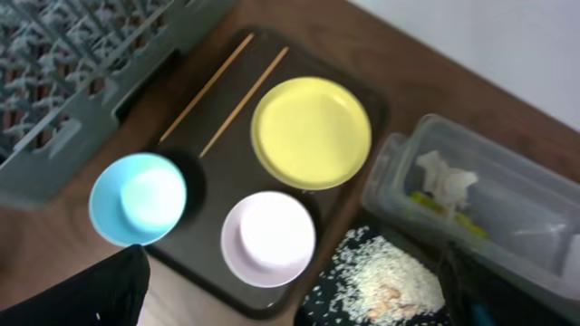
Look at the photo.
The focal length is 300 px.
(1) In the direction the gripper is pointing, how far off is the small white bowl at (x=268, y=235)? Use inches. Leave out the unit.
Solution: 10.5
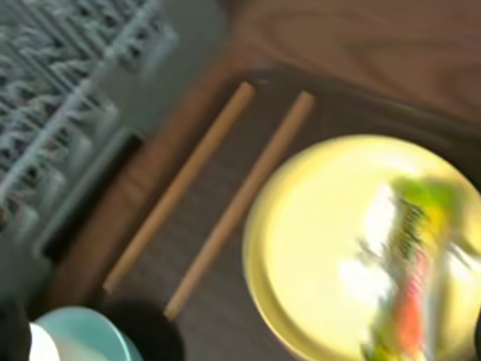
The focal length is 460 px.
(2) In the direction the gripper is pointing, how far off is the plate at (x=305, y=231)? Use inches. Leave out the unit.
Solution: 9.9
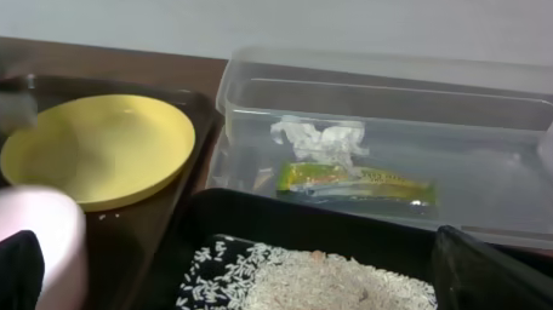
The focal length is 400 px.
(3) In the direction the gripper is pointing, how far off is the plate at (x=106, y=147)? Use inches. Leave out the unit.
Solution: 11.3
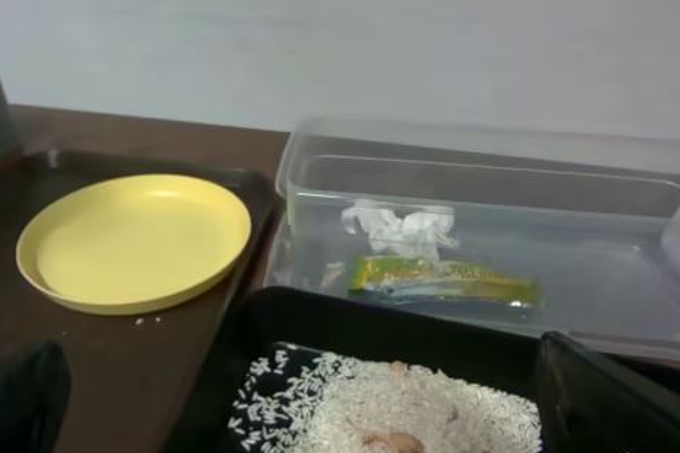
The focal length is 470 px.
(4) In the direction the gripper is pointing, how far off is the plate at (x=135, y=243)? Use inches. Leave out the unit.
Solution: 10.9
